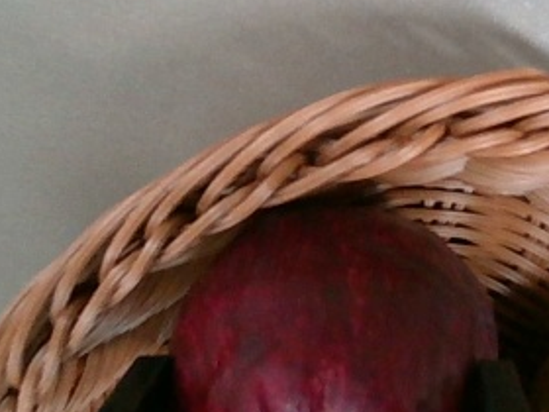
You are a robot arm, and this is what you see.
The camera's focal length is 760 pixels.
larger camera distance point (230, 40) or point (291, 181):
point (230, 40)
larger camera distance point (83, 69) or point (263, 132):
point (83, 69)
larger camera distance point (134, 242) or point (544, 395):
point (544, 395)
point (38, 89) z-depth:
21.6 cm
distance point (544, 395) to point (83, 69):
15.0 cm
